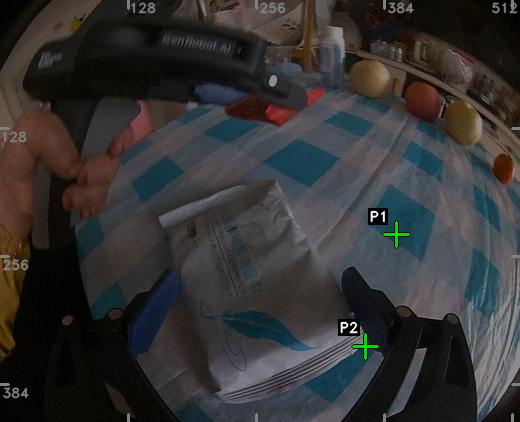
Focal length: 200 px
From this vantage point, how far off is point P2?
8.6 cm
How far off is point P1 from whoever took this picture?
12.7 cm
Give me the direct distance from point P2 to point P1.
8.6 cm
